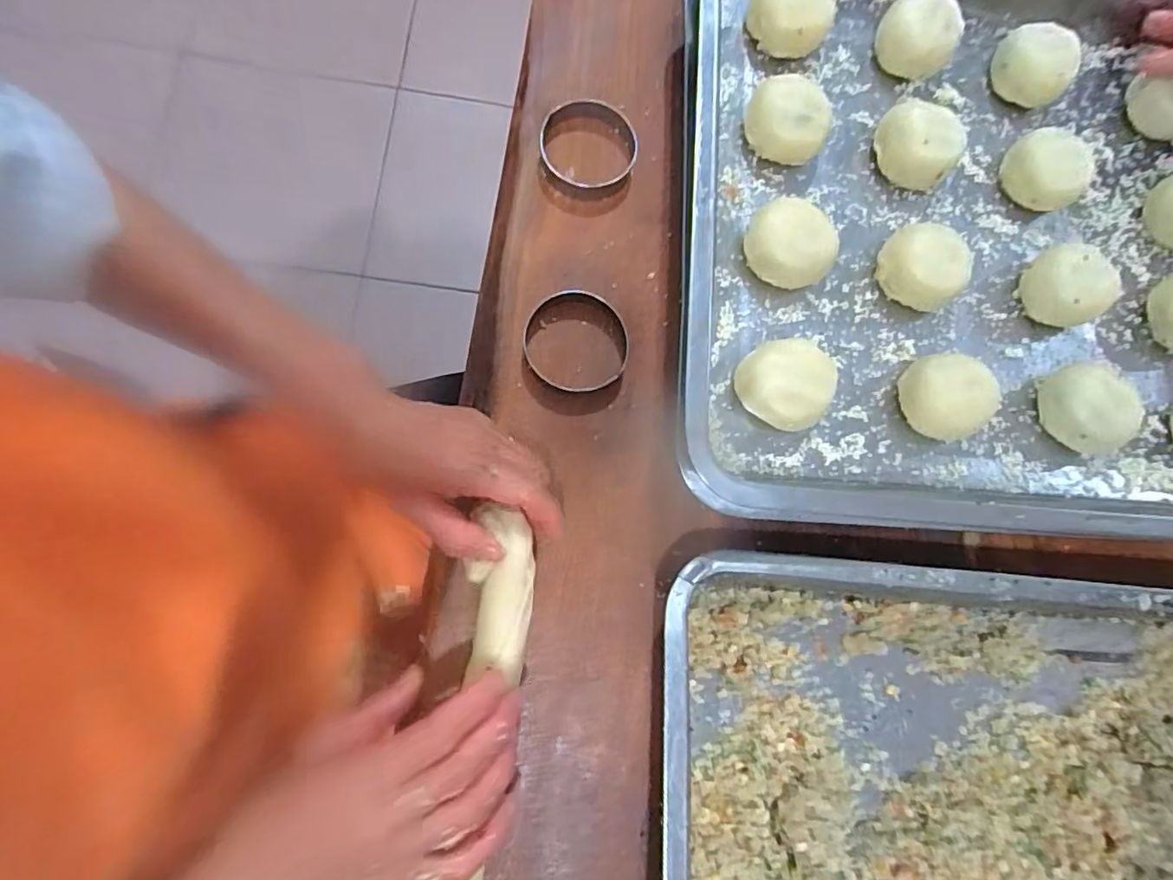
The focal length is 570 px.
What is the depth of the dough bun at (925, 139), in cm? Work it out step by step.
Opposite edges: (872, 142), (966, 142)
Actual size across the line of sight ≈ 6.2 cm
Size in pixels = 966 - 872 = 94 px
Depth = focal length * actual size / size in pixels = 570 * 6.2 / 94 = 37.6 cm
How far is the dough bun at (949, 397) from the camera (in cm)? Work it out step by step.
Opposite edges: (896, 397), (1002, 397)
Actual size across the line of sight ≈ 6.4 cm
Size in pixels = 1002 - 896 = 106 px
Depth = focal length * actual size / size in pixels = 570 * 6.4 / 106 = 34.4 cm
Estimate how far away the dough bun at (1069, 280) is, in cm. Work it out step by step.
Opposite edges: (1016, 289), (1122, 289)
Actual size across the line of sight ≈ 6.8 cm
Size in pixels = 1122 - 1016 = 106 px
Depth = focal length * actual size / size in pixels = 570 * 6.8 / 106 = 36.6 cm
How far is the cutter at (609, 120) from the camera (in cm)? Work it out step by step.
Opposite edges: (537, 145), (639, 145)
Actual size across the line of sight ≈ 7.0 cm
Size in pixels = 639 - 537 = 102 px
Depth = focal length * actual size / size in pixels = 570 * 7.0 / 102 = 39.1 cm
